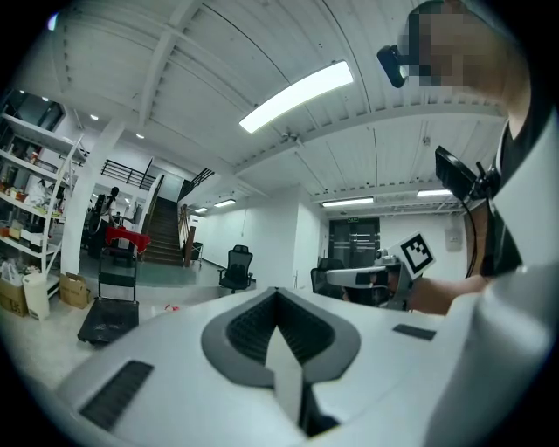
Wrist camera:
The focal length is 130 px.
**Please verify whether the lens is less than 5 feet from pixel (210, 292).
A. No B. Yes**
A

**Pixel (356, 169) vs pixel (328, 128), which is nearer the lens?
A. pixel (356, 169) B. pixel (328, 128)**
B

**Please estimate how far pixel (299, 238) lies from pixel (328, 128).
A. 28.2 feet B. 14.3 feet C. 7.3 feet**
C

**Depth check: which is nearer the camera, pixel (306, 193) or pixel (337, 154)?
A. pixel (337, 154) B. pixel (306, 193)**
A

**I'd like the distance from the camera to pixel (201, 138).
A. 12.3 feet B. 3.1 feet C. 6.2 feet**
C

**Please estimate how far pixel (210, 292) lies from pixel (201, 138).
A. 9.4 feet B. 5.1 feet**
A

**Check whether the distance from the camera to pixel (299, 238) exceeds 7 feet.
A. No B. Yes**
B

